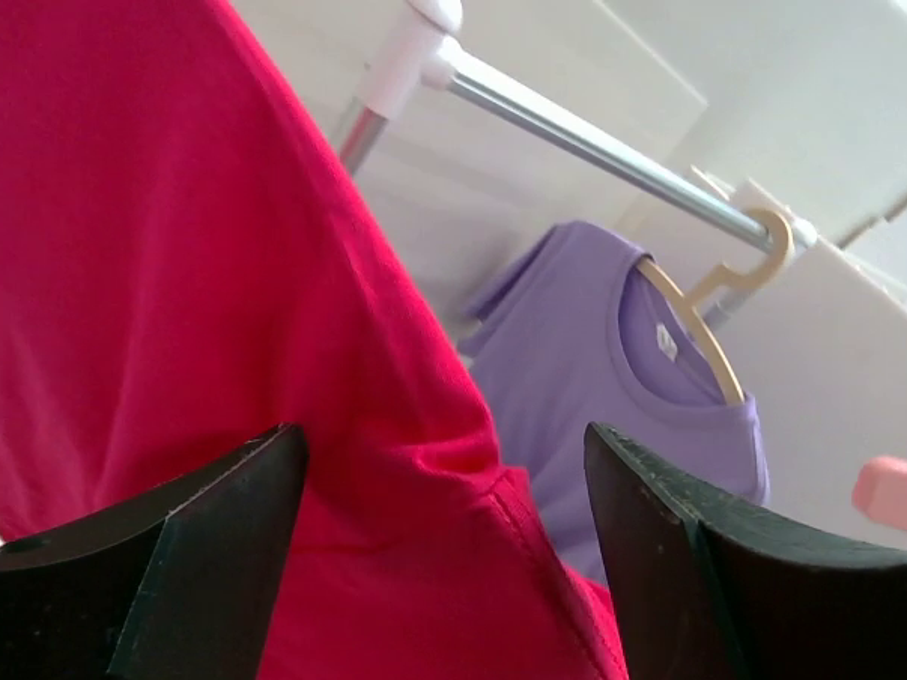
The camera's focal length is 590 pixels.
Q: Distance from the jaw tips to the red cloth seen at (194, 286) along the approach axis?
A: ~0.025 metres
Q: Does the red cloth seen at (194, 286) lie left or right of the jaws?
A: Left
